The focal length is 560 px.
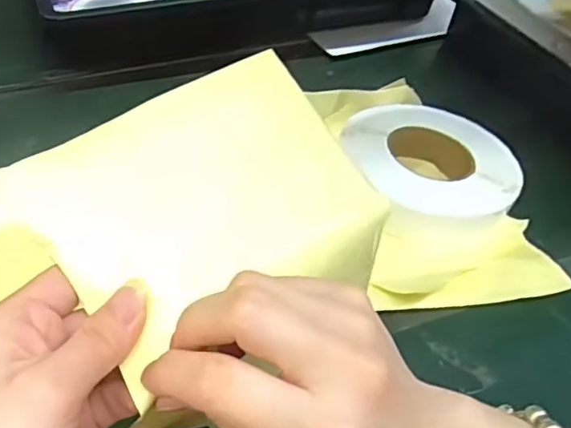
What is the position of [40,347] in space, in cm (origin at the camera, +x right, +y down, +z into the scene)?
(-8.9, 4.9, 18.9)

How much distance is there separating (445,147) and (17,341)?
0.52 m

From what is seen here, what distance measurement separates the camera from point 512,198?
23.00 inches

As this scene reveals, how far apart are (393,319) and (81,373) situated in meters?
0.34

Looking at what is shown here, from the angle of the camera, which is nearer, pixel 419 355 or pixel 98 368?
pixel 98 368

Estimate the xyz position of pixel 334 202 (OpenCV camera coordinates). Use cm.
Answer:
(2.1, -0.6, 29.4)

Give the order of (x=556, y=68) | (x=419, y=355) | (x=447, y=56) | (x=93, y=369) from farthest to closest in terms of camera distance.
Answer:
(x=447, y=56)
(x=556, y=68)
(x=419, y=355)
(x=93, y=369)

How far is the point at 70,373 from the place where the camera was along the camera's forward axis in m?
0.17

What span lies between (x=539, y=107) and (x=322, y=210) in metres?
0.45

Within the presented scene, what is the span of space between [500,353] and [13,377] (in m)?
0.39

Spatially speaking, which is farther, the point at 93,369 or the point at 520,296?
the point at 520,296

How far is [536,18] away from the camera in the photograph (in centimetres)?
69.3

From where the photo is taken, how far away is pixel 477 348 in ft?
1.54

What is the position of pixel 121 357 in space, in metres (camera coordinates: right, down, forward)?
(-0.060, 0.052, 0.195)

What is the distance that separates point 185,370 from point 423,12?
79.3 centimetres

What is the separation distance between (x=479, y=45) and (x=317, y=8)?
0.671 feet

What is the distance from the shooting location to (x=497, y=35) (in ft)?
2.43

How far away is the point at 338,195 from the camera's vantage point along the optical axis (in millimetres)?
296

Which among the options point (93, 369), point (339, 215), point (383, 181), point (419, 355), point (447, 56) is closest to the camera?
point (93, 369)

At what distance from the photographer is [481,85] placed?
2.501 ft

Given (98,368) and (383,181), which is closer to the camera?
(98,368)

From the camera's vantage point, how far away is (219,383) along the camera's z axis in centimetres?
16.3

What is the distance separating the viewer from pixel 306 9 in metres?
0.74
